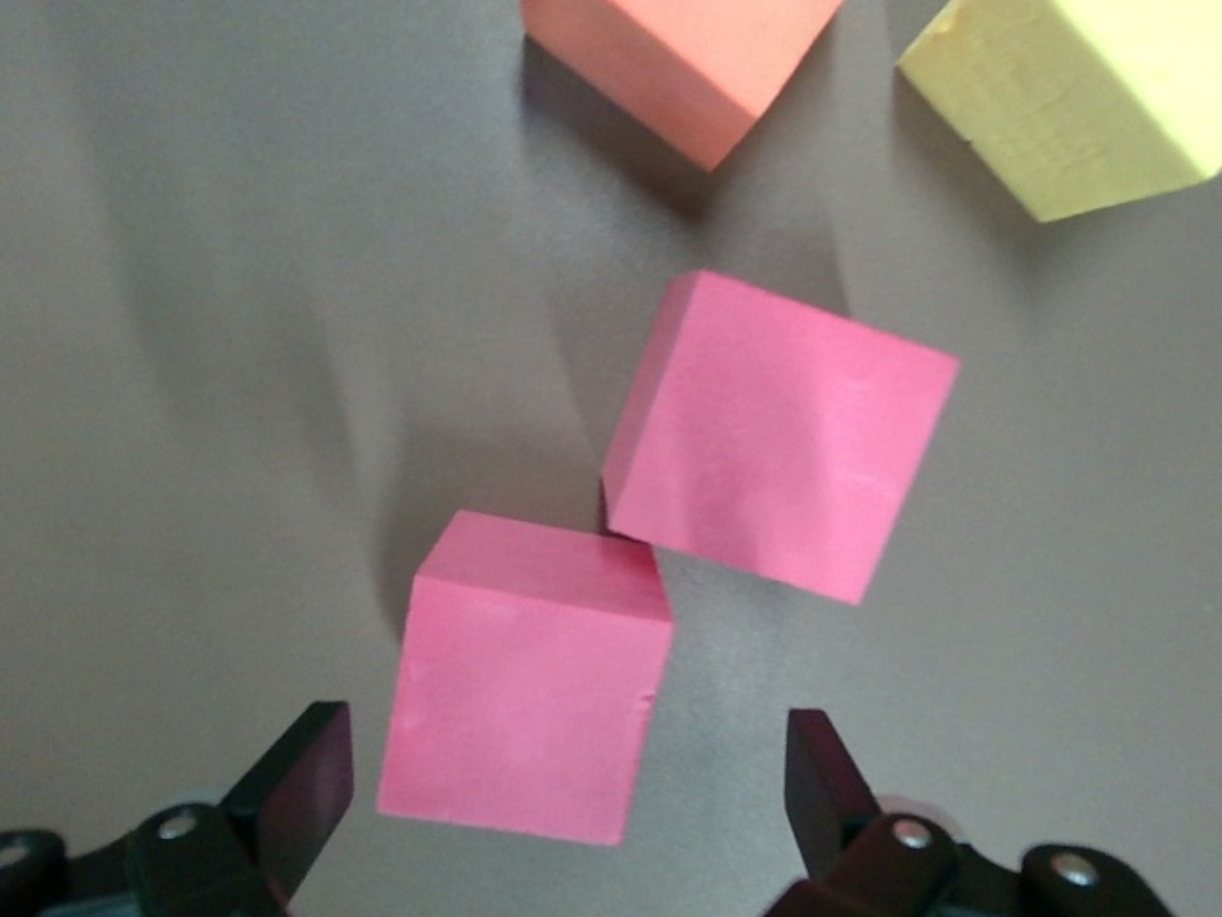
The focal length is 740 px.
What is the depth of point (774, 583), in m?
0.231
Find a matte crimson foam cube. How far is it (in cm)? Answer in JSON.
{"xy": [537, 640], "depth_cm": 16.7}
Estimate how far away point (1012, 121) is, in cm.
18.6
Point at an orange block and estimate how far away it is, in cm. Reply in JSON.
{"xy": [694, 67], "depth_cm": 14.7}
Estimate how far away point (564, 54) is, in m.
0.190
